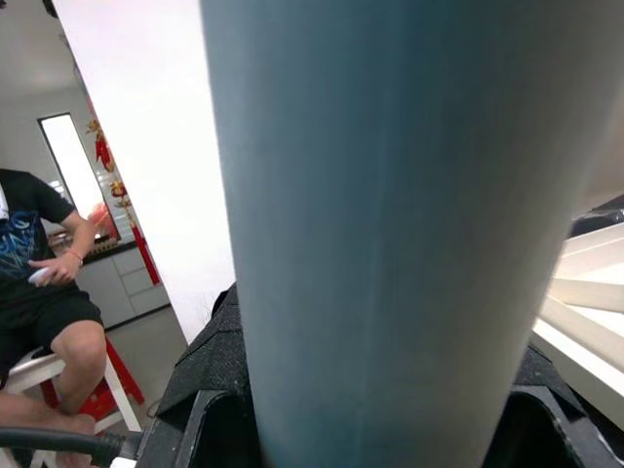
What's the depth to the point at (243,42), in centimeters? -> Approximately 4.5 cm.
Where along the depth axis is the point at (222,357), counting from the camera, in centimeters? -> Approximately 6.7 cm.
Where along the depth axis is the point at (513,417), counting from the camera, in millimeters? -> Approximately 64 mm.
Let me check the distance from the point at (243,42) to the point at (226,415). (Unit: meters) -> Approximately 0.053 m.
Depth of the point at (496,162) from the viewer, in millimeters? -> Approximately 43 mm.
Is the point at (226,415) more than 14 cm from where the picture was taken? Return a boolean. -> False
